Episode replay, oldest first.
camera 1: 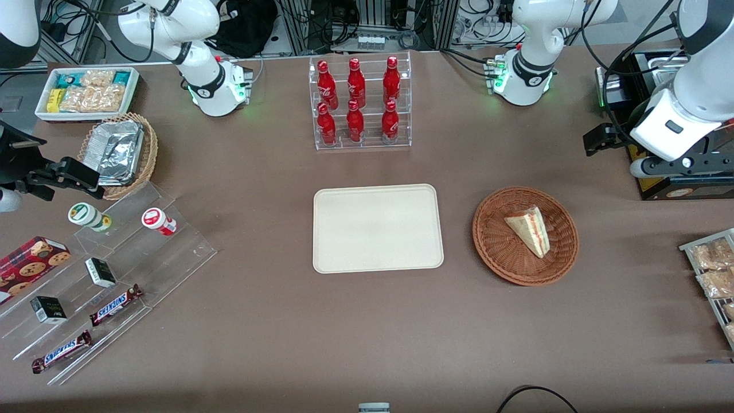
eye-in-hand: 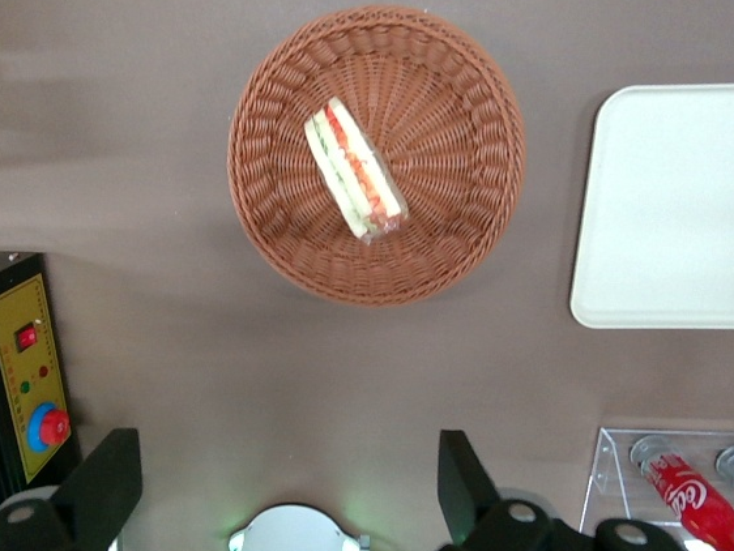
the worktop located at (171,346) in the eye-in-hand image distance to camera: 0.64 m
